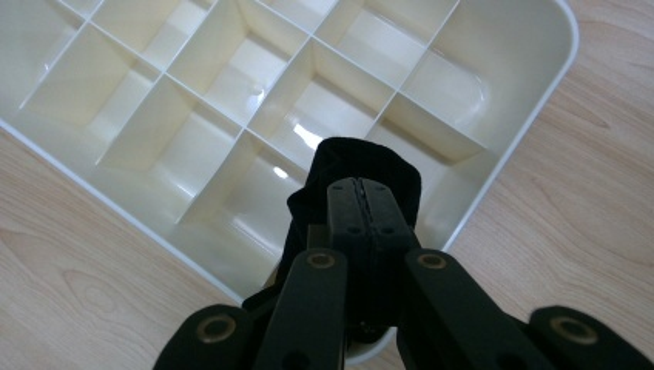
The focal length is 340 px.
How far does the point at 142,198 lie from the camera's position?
18.6cm

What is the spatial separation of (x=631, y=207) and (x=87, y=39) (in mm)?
356

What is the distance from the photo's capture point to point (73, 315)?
22.6cm

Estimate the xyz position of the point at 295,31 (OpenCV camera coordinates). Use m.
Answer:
(-0.018, -0.089, 0.194)

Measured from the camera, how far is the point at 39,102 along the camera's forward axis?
19.5cm

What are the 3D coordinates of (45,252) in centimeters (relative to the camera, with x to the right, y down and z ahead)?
(-19.5, 4.7, 23.1)

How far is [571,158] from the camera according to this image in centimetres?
22.1

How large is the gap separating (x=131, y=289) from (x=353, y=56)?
0.220 meters

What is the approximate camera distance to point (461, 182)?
0.616ft

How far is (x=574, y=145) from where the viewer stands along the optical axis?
8.74 inches

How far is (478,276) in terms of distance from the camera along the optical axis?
21.7cm

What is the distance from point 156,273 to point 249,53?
16.5 cm

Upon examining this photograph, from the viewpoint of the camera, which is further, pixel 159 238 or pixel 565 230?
pixel 565 230

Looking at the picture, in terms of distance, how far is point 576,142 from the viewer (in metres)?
0.222

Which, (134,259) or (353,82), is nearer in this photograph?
(353,82)

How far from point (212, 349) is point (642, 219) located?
0.907 feet
